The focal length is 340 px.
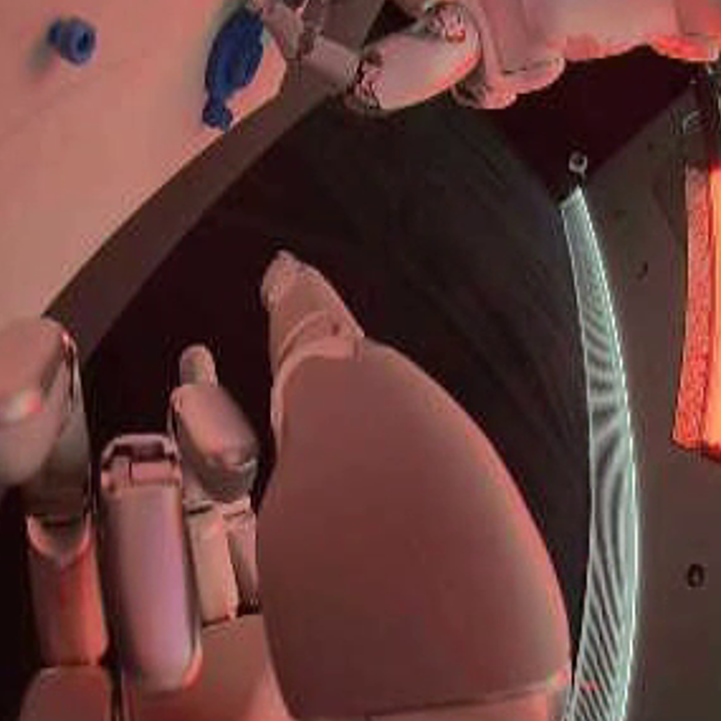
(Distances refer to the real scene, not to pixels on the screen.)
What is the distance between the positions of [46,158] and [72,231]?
0.178 ft

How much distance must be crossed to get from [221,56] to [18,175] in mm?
155

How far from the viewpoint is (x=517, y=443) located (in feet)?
4.021

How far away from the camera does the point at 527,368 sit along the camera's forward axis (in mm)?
1428

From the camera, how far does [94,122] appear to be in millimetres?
124

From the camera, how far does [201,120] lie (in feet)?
0.769

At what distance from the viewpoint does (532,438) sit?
51.04 inches

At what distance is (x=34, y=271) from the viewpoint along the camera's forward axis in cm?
12.7

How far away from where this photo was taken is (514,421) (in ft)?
4.116

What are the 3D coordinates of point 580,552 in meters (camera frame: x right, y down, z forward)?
(1.062, 0.670, 1.341)

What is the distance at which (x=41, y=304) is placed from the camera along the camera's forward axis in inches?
5.72

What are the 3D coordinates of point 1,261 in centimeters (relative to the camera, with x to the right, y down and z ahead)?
(-16.2, -4.4, 9.8)

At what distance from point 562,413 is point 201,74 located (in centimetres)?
176.9

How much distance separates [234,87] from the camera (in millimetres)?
224

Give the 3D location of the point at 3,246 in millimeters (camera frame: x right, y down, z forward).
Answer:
(-158, -49, 97)
